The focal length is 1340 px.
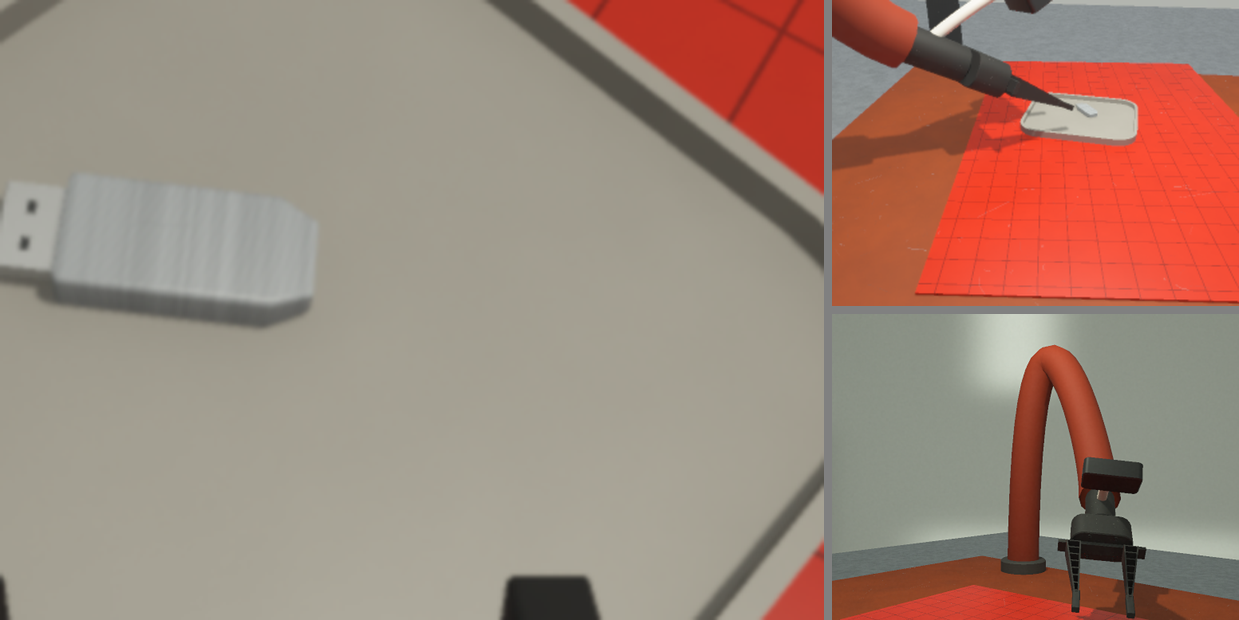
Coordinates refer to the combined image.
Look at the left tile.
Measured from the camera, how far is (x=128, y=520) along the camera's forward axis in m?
0.177

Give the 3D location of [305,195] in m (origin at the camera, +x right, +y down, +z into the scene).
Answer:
(-0.017, -0.018, 0.206)

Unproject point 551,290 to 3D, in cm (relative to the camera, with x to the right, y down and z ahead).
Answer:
(2.1, -0.3, 20.6)

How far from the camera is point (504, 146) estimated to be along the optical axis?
0.217m

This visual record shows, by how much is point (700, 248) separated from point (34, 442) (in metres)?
0.106

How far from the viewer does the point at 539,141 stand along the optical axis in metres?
0.219

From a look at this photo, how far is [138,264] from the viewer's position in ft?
0.611

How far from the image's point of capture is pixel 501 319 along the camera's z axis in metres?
0.202

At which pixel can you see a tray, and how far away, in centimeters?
(198, 473), 18.2 centimeters

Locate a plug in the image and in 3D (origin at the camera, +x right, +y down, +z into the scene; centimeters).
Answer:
(162, 248), at (-3.5, -0.9, 18.8)

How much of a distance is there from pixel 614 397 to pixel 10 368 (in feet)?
0.286

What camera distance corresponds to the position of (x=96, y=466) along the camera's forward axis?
17.9 centimetres

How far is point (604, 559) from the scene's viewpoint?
18.7 cm

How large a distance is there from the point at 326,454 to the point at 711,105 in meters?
0.095

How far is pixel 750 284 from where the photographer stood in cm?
21.3
